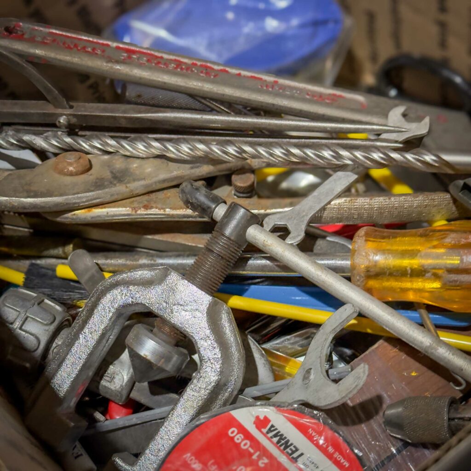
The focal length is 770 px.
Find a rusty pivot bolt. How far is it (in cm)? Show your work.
Position in the image: (72, 163)
Edge pixels: (54, 164), (91, 163)
Span in the image = √((91 - 54)² + (164 - 163)²) = 37 px
Real span ≈ 1.6 cm
Depth = focal length · real span / span in the image = 770 · 1.6 / 37 = 33.3 cm
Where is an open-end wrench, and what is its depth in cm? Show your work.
Position in the image: (336, 183)
Edge pixels: (269, 230), (427, 117)
Span in the image = √((427 - 269)² + (230 - 117)²) = 194 px
Real span ≈ 8.2 cm
Depth = focal length · real span / span in the image = 770 · 8.2 / 194 = 32.5 cm
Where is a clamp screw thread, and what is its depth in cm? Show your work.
Position in the image: (214, 262)
Edge pixels: (198, 287), (230, 238)
Span in the image = √((230 - 198)² + (287 - 238)²) = 59 px
Real span ≈ 2.3 cm
Depth = focal length · real span / span in the image = 770 · 2.3 / 59 = 30.0 cm
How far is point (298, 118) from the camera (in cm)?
35.3
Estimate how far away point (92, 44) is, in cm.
36.0
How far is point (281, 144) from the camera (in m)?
0.334
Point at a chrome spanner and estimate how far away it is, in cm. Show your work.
Position in the image: (316, 373)
Edge pixels: (310, 403), (350, 304)
Span in the image = √((350 - 310)² + (403 - 304)²) = 107 px
Real span ≈ 4.1 cm
Depth = focal length · real span / span in the image = 770 · 4.1 / 107 = 29.5 cm
